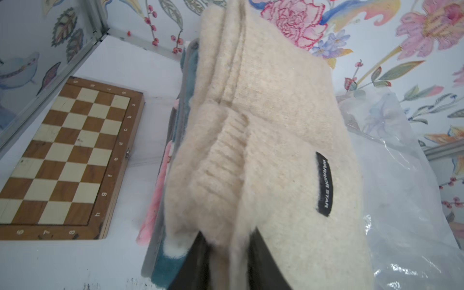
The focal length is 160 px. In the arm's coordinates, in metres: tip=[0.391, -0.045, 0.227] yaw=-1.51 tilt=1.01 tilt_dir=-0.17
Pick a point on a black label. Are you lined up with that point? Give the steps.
Black label: at (323, 184)
Where the gripper would land if it went straight down: (189, 235)
Error right in the picture ≈ 0.090 m
Error up in the picture ≈ 0.036 m
Picture right, in the arm's axes = (cos(yaw), sin(yaw)) = (cos(-1.51), sin(-1.51)) = (0.061, -0.998)
Picture up, in the arm's axes = (-sin(yaw), cos(yaw)) = (0.998, 0.061)
Move = error right × picture right + error up × picture up = 0.090 × (0.061, -0.998) + 0.036 × (0.998, 0.061) = (0.041, -0.088) m
Goal = tip + move = (0.391, -0.045) + (0.041, -0.088) = (0.432, -0.133) m
Length of the move = √(0.041² + (-0.088)²) = 0.097 m
Lined up (within 0.02 m)? 0.097 ≥ 0.02, so no
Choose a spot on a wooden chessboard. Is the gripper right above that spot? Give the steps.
Wooden chessboard: at (63, 155)
Where the gripper would land if it went straight down: (189, 235)
Error right in the picture ≈ -0.194 m
Error up in the picture ≈ 0.097 m
Picture right, in the arm's axes = (cos(yaw), sin(yaw)) = (cos(-1.51), sin(-1.51)) = (0.061, -0.998)
Picture up, in the arm's axes = (-sin(yaw), cos(yaw)) = (0.998, 0.061)
Move = error right × picture right + error up × picture up = -0.194 × (0.061, -0.998) + 0.097 × (0.998, 0.061) = (0.085, 0.200) m
Goal = tip + move = (0.391, -0.045) + (0.085, 0.200) = (0.476, 0.155) m
Length of the move = √(0.085² + 0.200²) = 0.217 m
Lined up (within 0.02 m)? 0.217 ≥ 0.02, so no
